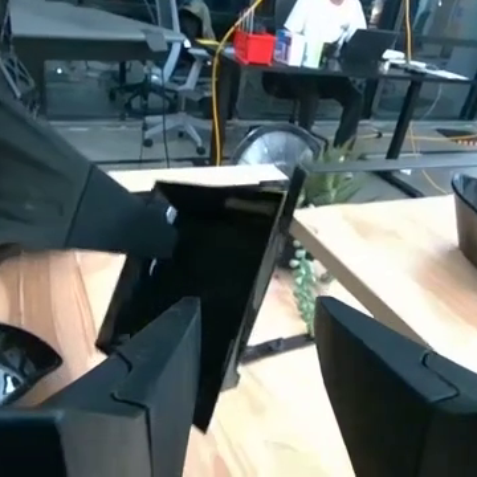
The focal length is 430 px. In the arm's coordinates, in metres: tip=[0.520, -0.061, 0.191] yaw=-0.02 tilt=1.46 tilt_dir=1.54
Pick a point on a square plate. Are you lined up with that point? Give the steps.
Square plate: pixel (221, 265)
Going straight down, the gripper lands at: (243, 442)
Gap right in the image ≈ -0.010 m
Gap up in the image ≈ 0.025 m
Image right, in the arm's axes = (cos(yaw), sin(yaw)) = (cos(-0.02), sin(-0.02)) = (1.000, -0.020)
Image up, in the arm's axes = (-sin(yaw), cos(yaw)) = (0.020, 1.000)
Move = gap right · image right + gap up · image up = -0.010 · (1.000, -0.020) + 0.025 · (0.020, 1.000) = (-0.009, 0.025) m
New position = tip + move = (0.520, -0.061) + (-0.009, 0.025) = (0.511, -0.036) m
Length of the move = √((-0.009)² + 0.025²) = 0.027 m
Lined up (within 0.02 m)? 0.027 ≥ 0.02, so no
